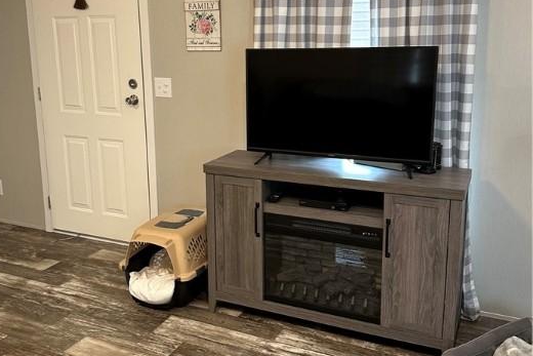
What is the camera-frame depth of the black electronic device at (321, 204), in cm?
259.0
